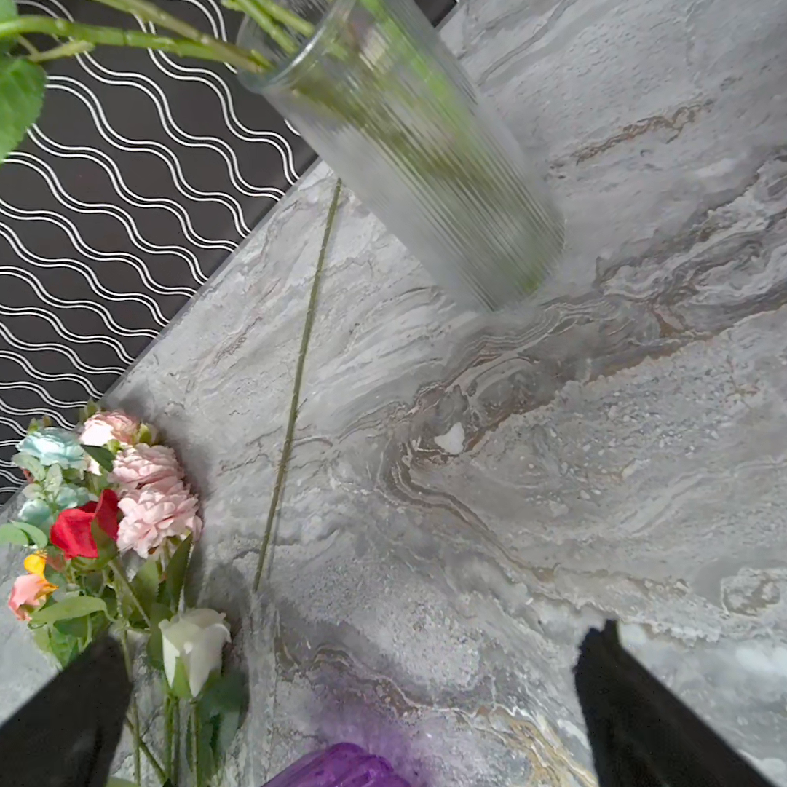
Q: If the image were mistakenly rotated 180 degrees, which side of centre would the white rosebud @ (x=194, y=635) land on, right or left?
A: right
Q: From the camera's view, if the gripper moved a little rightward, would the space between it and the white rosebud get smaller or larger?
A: larger
